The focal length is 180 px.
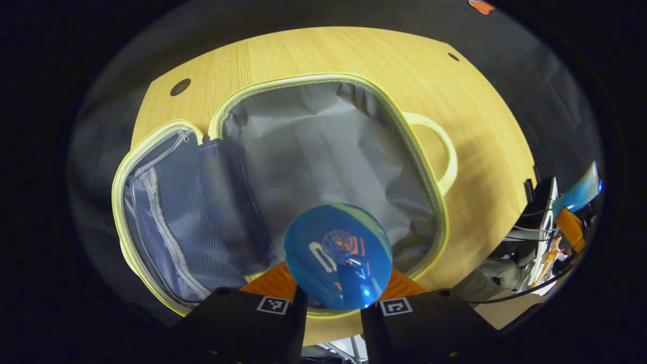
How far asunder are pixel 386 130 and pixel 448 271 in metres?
0.320

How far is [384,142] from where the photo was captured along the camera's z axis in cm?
25.0

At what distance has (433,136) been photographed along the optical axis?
0.927 ft

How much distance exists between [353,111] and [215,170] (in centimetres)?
22.3

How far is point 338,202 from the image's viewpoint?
250 mm

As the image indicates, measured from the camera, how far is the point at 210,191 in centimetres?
16.1

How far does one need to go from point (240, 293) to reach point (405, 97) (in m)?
0.405

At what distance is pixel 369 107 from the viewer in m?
0.240

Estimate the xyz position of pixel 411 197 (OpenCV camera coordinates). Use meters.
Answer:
(0.123, 0.026, 0.225)

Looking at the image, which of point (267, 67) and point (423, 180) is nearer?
point (423, 180)

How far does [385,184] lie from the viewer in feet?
0.845

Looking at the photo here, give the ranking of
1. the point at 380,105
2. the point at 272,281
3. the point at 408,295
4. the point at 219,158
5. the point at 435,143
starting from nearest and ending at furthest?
the point at 408,295, the point at 272,281, the point at 219,158, the point at 380,105, the point at 435,143

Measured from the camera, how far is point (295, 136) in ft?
0.838

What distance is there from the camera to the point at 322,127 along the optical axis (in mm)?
261

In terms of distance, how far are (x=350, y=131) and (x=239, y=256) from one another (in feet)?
0.803

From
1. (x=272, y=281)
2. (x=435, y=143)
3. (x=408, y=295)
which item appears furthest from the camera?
(x=435, y=143)

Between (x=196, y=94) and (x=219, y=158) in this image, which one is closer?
(x=219, y=158)

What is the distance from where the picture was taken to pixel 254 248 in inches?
6.42

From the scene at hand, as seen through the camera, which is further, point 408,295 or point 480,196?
point 480,196

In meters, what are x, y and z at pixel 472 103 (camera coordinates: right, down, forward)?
(0.422, -0.257, 0.328)

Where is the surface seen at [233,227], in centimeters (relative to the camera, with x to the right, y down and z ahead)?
(-9.2, 5.3, 15.9)

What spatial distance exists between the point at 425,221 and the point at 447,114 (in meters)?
0.282

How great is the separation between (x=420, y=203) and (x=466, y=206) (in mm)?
161
